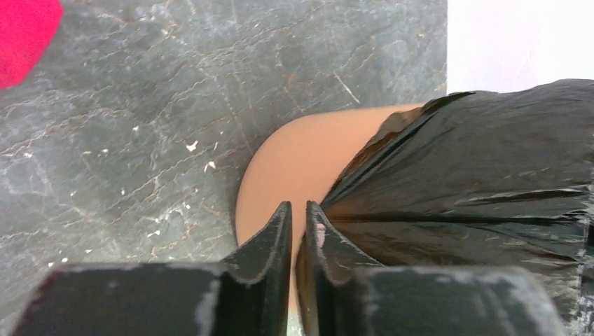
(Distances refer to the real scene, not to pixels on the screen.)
The estimated distance from the spot at pixel [84, 71] to the spot at pixel [2, 214] is 10 cm.
Of the spot at pixel [396, 45] and the spot at pixel [97, 123], the camera is closer to the spot at pixel [97, 123].
Looking through the camera, the spot at pixel [544, 173] is about 12 cm away.
Checking the spot at pixel [141, 138] against the spot at pixel [2, 214], the one with less depth is the spot at pixel [2, 214].
The camera sees the spot at pixel [84, 71] at a depth of 20 cm.
Taking depth into account, the spot at pixel [544, 173] and the spot at pixel [141, 138] are 25 cm apart.
